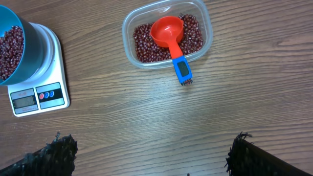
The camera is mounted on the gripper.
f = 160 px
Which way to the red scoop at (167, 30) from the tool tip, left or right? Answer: right
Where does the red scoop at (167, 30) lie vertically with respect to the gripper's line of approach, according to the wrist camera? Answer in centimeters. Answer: up by 4.2
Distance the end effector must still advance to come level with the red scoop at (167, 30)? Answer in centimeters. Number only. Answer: 27.9
